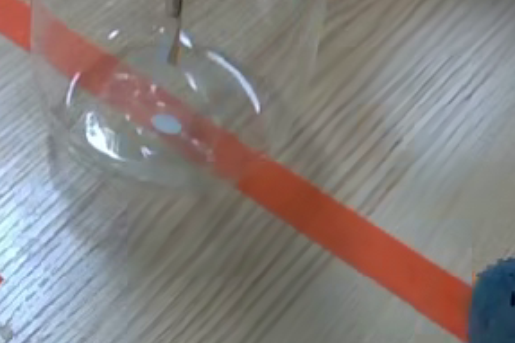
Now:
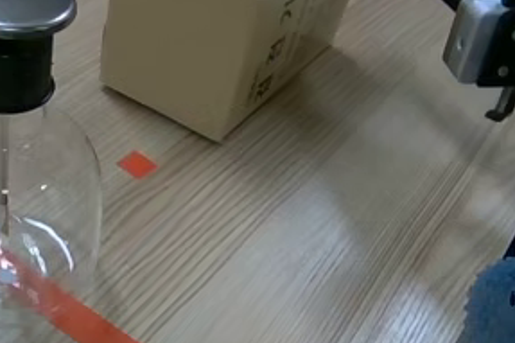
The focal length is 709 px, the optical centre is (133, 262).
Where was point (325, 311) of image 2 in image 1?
out of view
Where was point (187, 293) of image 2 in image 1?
[417, 146]
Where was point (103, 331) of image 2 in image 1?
[307, 198]
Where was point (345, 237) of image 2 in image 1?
out of view
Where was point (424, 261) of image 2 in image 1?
out of view
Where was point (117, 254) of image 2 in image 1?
[314, 94]
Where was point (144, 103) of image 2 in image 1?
out of view
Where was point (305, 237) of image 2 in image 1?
out of view
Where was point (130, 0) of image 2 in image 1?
out of view
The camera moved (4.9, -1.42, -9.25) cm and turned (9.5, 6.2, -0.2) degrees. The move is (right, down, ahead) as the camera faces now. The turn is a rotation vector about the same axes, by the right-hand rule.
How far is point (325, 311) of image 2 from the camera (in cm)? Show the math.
Match in image 1: out of view, so can't triangulate
Depth by eye ~ 37.1 cm
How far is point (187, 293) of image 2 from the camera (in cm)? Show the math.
Match in image 1: (417, 146)
Lens distortion: small
Without the rotation = (417, 146) rotated by (-9.5, -6.2, 0.2) degrees = (328, 267)
Shift in x = 328 - 187 = 141 px
Pixels from centre = 328 - 133 = 195 px
Depth = (focal length * move right - pixels from centre * move ahead) / shift = (709 * 4.9 - 195 * (-9.25)) / 141 = (3474.1 - (-1803.75)) / 141 = 5277.85 / 141 = 37.4 cm
